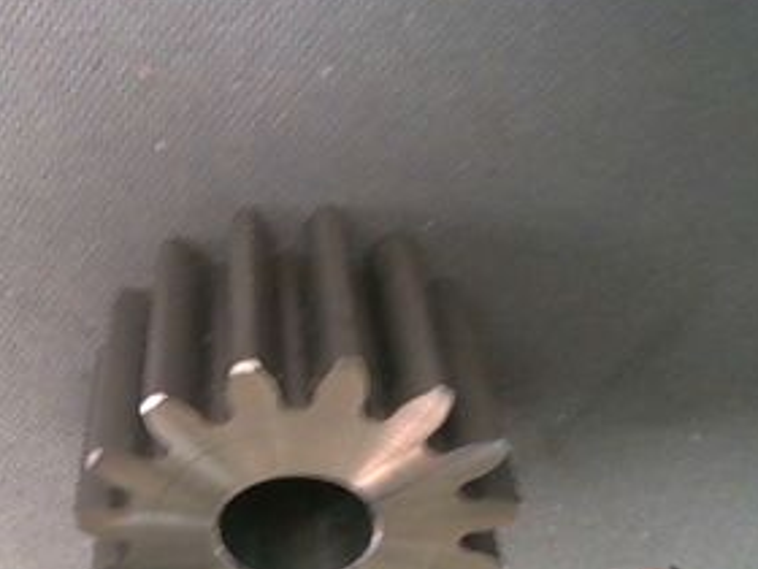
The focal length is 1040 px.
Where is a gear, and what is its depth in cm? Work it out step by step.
Position in the image: (364, 461)
Endpoints: (90, 432), (496, 432)
Size in pixels = 496 - 90 = 406 px
Actual size ≈ 3.6 cm
Depth = focal length * actual size / size in pixels = 1040 * 3.6 / 406 = 9.2 cm
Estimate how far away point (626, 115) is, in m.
0.10
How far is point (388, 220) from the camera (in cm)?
10.6
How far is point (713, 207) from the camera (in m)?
0.10
